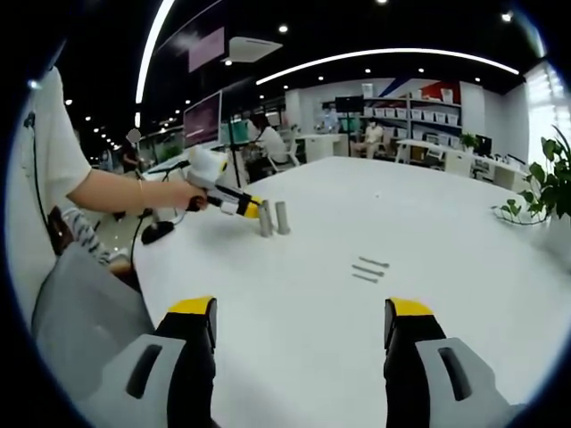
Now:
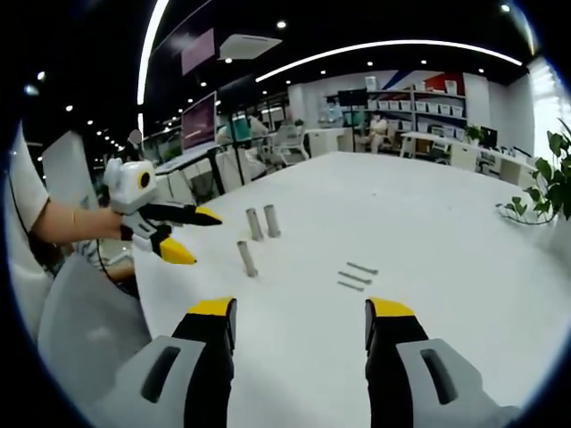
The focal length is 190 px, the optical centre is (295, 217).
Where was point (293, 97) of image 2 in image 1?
[289, 102]
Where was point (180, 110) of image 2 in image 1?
[177, 111]
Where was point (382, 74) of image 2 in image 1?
[379, 81]
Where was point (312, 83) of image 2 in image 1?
[309, 88]
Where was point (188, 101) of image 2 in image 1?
[186, 102]
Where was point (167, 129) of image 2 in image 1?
[163, 130]
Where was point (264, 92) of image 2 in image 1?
[261, 96]
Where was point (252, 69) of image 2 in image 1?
[252, 73]
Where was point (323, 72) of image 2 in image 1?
[321, 78]
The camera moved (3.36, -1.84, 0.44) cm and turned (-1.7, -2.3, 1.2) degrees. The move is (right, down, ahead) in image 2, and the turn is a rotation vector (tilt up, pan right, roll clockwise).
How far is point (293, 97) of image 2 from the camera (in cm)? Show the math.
In image 1: (289, 102)
Lens distortion: too large to triangulate
Estimated depth ≈ 533.0 cm
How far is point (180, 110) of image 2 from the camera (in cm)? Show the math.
In image 1: (177, 111)
Lens distortion: too large to triangulate
Estimated depth ≈ 411.4 cm
